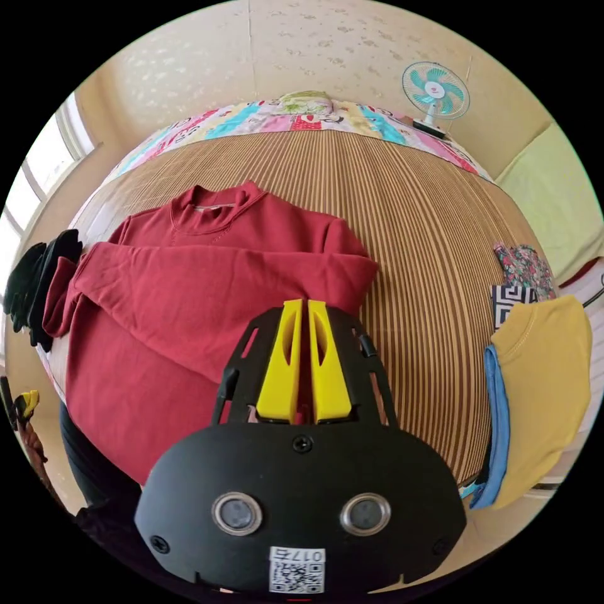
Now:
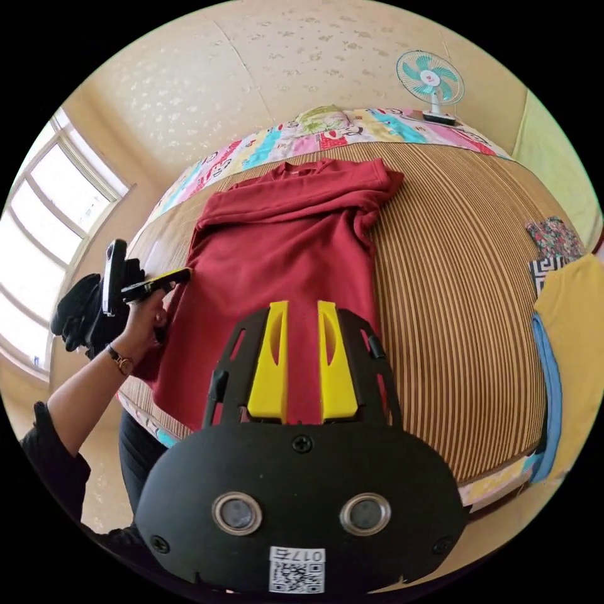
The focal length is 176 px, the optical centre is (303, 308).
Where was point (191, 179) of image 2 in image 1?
[155, 143]
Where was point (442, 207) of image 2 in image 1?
[404, 208]
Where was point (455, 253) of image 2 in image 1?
[408, 259]
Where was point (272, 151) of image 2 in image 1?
[241, 125]
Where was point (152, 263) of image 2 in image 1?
[92, 233]
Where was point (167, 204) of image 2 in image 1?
[123, 168]
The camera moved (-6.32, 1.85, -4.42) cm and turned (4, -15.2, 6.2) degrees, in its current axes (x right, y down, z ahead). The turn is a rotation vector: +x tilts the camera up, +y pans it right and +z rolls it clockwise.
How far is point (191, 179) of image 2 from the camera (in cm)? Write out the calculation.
Match in image 1: (155, 143)
Lens distortion: too large to triangulate
Depth ≈ 93.3 cm
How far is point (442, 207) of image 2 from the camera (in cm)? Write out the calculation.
Match in image 1: (404, 208)
Lens distortion: too large to triangulate
Depth ≈ 28.7 cm
